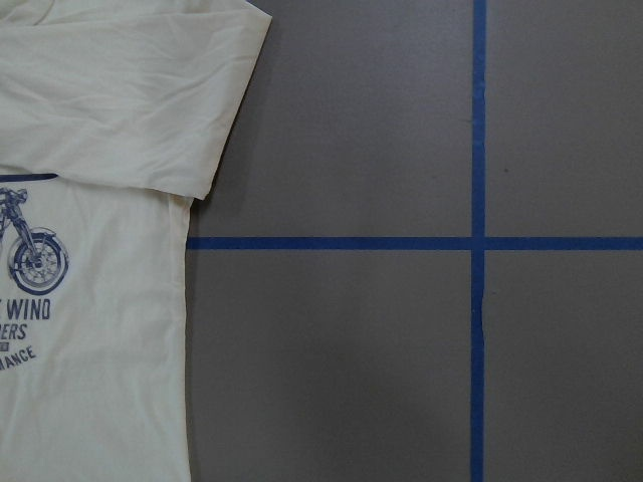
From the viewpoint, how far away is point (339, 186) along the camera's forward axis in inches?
14.48

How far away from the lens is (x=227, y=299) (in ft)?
1.216

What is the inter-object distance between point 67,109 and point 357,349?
0.303 meters

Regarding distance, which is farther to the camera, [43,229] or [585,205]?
[43,229]

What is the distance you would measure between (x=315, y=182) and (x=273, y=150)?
0.043 meters

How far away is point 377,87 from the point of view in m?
0.368

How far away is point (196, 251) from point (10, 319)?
16.4cm

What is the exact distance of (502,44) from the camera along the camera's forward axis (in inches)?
14.27

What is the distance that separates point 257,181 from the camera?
372 millimetres

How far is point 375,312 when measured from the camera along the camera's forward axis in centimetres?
36.3

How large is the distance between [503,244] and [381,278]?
9.8cm

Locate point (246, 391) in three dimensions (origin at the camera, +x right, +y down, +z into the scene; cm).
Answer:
(-6.0, 12.0, 36.8)

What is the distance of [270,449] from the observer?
1.199ft

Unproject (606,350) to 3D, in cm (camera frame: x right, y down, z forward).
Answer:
(21.5, 8.4, 35.1)

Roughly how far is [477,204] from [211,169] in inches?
8.17

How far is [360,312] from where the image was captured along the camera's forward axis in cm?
36.4

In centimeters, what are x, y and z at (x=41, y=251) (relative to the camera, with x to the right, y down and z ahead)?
(-22.9, 1.0, 37.8)

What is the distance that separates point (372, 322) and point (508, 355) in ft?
0.350

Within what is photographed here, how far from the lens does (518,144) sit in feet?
1.179
